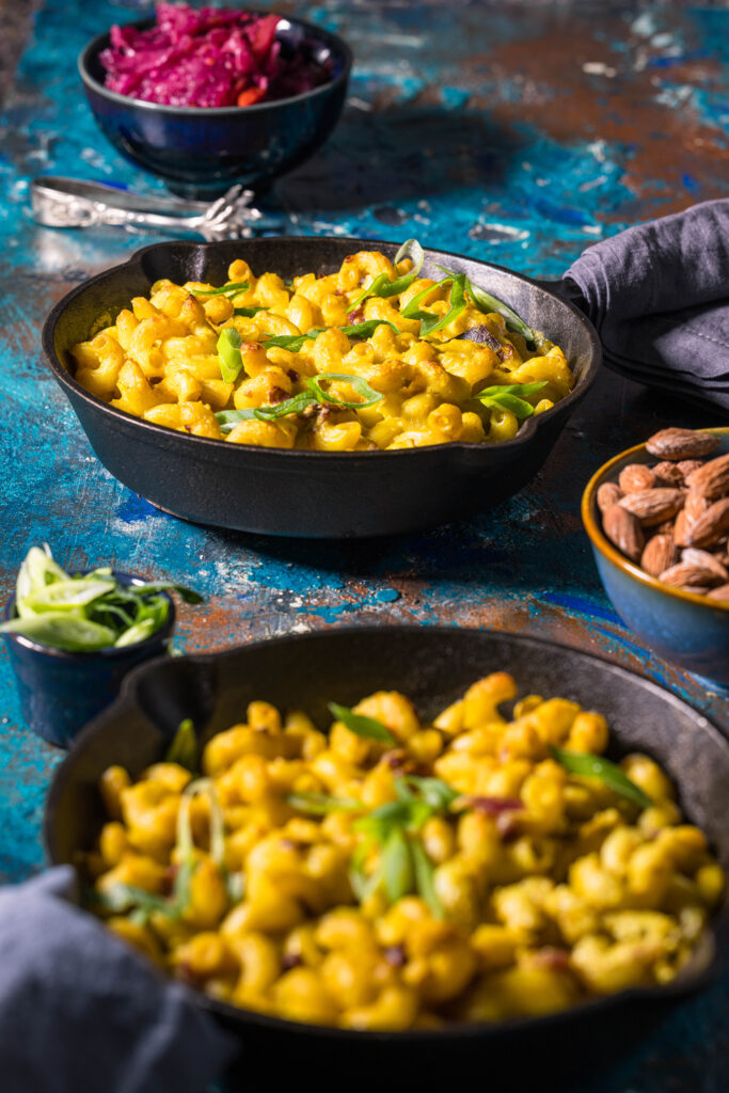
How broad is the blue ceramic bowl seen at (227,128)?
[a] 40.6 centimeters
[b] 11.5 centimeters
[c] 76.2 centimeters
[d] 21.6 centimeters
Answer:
b
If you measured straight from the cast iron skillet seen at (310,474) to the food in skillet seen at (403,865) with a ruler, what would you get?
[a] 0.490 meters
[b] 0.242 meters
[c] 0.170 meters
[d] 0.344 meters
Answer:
c
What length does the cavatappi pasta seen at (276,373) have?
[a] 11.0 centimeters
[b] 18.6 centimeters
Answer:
b
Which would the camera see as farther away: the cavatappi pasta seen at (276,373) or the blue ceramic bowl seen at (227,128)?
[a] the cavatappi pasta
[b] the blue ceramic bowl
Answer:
b
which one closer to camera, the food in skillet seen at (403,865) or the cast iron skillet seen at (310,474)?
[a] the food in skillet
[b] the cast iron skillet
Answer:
a
